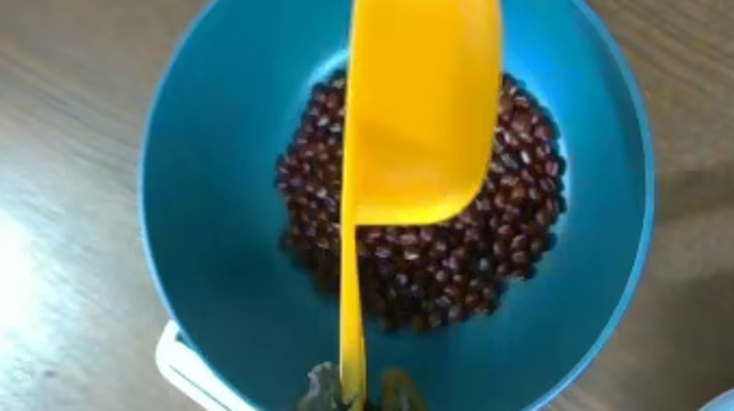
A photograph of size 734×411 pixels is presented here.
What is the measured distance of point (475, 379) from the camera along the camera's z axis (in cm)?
24.4

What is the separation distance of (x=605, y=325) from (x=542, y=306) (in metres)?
0.051

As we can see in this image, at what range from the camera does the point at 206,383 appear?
13.25 inches

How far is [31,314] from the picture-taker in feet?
1.270

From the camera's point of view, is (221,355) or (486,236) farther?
(486,236)

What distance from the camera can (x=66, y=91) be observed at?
38.0cm

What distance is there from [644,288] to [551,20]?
5.15 inches

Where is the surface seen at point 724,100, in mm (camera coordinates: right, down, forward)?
(147, -43, 284)

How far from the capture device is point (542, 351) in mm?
228

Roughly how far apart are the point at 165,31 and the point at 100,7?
44 millimetres

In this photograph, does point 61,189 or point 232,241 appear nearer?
point 232,241

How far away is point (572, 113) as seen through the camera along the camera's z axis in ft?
0.814

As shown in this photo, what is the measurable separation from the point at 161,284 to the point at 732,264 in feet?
0.726

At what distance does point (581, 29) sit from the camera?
0.208 meters

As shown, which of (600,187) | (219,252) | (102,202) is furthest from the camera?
(102,202)

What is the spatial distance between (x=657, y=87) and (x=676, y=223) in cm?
5.7

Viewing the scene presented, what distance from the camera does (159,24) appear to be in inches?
14.31

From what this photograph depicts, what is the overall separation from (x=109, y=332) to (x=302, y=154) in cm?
15.9

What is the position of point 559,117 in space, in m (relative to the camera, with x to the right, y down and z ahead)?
(0.071, -0.033, 0.257)

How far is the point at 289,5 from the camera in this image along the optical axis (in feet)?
0.836

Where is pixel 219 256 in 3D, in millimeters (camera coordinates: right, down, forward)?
(-55, 19, 268)

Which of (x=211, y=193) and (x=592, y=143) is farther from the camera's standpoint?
(x=211, y=193)

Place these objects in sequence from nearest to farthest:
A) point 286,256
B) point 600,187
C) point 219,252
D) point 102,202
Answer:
1. point 600,187
2. point 219,252
3. point 286,256
4. point 102,202
